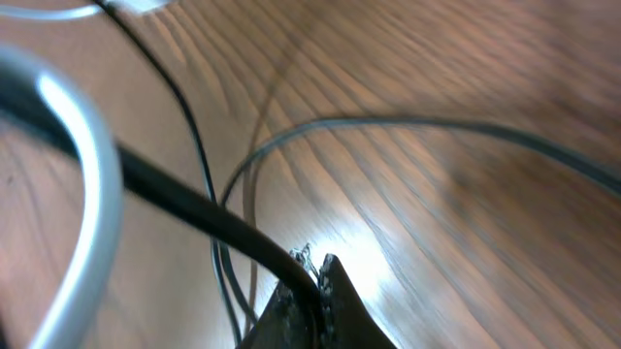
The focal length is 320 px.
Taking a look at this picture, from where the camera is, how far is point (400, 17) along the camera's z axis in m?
0.165

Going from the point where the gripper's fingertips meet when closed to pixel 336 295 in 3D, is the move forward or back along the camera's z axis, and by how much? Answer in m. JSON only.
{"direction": "back", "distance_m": 0.024}

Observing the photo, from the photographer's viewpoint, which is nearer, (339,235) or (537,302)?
(537,302)

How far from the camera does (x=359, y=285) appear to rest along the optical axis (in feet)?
0.550

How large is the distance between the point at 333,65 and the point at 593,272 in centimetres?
15.3

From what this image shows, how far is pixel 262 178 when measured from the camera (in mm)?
201

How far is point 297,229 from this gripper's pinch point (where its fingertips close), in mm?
92

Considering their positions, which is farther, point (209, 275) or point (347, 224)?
point (209, 275)

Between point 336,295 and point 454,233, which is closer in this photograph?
point 336,295

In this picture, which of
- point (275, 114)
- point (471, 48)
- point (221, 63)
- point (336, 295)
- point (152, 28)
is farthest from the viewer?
point (152, 28)

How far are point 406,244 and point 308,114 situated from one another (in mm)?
91

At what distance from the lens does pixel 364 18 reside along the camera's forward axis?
17.5cm

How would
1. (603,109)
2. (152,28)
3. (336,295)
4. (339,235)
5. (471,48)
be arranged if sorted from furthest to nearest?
(152,28) → (339,235) → (471,48) → (603,109) → (336,295)

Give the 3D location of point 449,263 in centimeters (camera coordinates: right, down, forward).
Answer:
(6.7, 4.3, 14.8)

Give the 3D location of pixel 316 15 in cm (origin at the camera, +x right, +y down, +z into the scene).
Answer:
(0.6, -9.5, 18.9)

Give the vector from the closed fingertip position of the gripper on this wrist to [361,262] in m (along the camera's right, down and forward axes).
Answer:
(0.029, 0.013, 0.073)

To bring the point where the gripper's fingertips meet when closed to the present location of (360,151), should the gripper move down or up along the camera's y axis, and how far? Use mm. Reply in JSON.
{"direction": "up", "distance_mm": 46}

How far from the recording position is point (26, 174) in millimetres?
354

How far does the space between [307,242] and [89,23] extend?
0.312 m

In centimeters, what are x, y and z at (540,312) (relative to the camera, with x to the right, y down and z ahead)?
(9.8, 5.9, 13.1)

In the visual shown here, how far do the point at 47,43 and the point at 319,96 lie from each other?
35.2cm

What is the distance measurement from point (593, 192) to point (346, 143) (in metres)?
0.108

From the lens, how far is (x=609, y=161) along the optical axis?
0.123 meters

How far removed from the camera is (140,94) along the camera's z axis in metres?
0.264

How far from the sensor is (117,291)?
26.5cm

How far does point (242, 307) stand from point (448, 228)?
137 mm

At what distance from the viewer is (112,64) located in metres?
0.286
